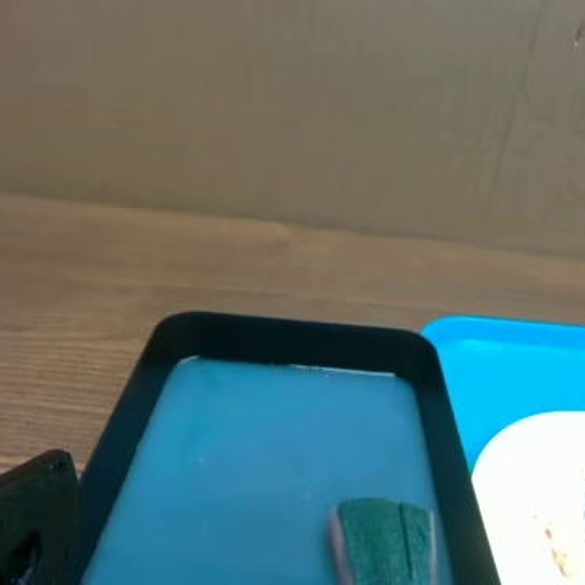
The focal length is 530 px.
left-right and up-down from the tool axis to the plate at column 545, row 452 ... right by 126 millimeters; down by 151 millimeters
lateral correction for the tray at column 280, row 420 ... left
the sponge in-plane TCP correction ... right by 23 millimeters; down by 135 millimeters
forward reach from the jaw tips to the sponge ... 102 millimeters
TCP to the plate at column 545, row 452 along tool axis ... 170 millimeters
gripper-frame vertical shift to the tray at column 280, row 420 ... down by 146 millimeters
